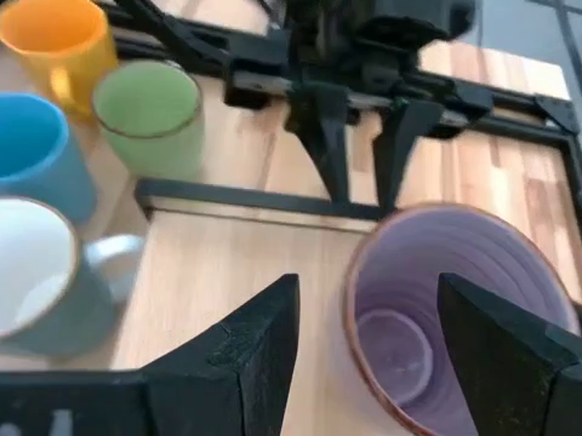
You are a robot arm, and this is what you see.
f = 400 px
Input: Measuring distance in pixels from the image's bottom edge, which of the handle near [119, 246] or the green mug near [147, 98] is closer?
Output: The handle
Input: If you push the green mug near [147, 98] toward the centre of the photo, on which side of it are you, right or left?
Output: Left
